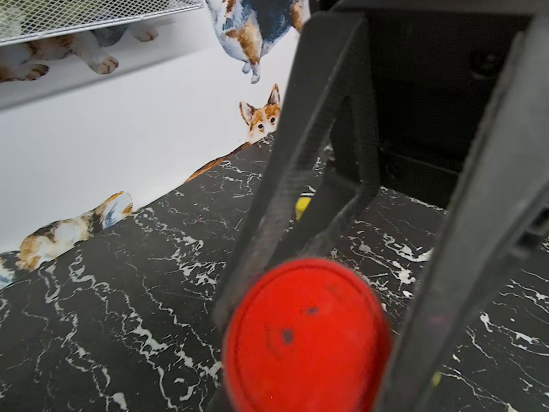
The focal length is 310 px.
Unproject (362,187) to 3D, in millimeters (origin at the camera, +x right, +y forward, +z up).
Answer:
(32, 110, 7)

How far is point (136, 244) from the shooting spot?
0.593 meters

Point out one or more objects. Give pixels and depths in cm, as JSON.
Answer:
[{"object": "red lid", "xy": [303, 344], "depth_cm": 5.9}]

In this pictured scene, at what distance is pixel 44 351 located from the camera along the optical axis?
1.491 ft

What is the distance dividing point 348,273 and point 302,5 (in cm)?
94.7

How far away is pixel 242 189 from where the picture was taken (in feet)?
2.190

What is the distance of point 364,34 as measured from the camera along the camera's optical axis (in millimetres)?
80

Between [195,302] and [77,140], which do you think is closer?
[195,302]

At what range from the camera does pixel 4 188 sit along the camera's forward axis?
0.573m

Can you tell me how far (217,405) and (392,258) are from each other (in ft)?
1.377

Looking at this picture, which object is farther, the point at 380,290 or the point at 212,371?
the point at 380,290

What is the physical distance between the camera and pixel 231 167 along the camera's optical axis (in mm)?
749

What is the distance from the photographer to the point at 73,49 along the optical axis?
569mm

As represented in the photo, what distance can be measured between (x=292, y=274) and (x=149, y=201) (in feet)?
2.361

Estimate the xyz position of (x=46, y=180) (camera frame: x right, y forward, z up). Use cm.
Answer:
(-39.7, 60.7, 4.8)

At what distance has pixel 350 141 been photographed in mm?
99

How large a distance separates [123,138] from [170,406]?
0.669 meters

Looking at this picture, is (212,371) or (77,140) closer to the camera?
(212,371)
